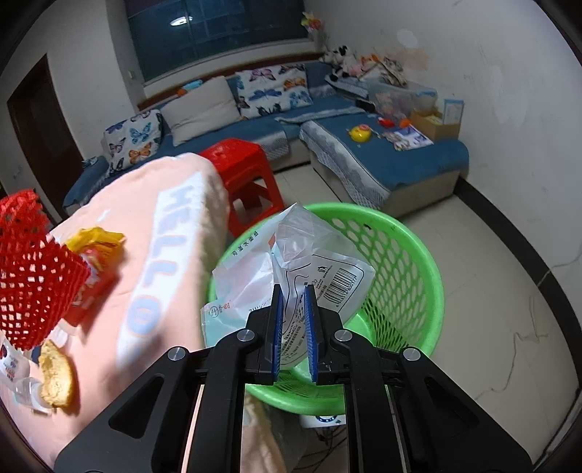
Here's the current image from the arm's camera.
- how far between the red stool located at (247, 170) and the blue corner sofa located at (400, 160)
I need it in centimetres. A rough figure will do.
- Approximately 67 centimetres
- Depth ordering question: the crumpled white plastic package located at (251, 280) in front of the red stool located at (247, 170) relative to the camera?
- Yep
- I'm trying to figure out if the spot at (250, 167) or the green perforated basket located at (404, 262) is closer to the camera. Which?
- The green perforated basket located at (404, 262)
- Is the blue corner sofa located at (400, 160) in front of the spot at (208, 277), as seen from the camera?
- Nope
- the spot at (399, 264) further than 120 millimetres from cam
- Yep
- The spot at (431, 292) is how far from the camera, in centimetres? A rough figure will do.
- Approximately 21 centimetres
